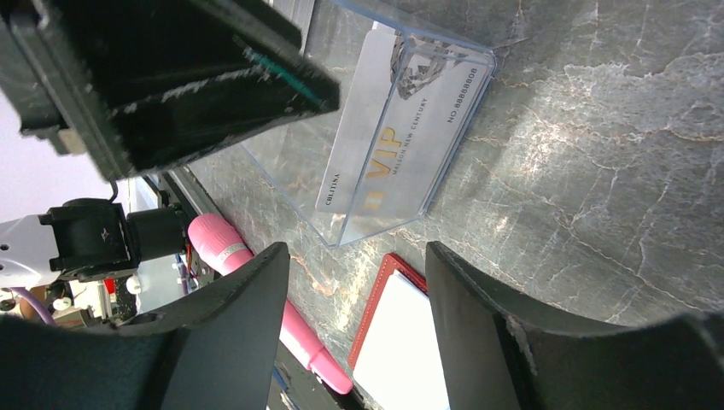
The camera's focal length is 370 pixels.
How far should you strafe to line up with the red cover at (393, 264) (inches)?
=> 0.8 inches to the right.
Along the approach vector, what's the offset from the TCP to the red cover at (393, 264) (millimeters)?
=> Roughly 32 millimeters.
